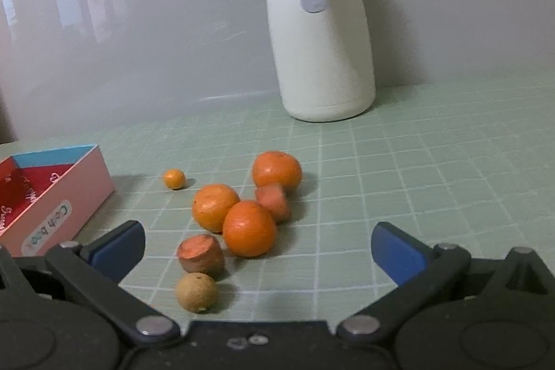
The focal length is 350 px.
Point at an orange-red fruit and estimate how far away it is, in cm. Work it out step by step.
Location: (250, 230)
Edge pixels: (236, 204), (261, 254)
Size in pixels = √((261 - 236)² + (254 - 204)²) = 56 px
Real size ≈ 3.9 cm
Distance = focal length · real size / size in pixels = 350 · 3.9 / 56 = 24.4 cm
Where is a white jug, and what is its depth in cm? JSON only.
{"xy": [315, 9], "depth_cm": 33.8}
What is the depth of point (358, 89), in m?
0.427
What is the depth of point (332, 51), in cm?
39.9
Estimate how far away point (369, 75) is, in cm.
43.5
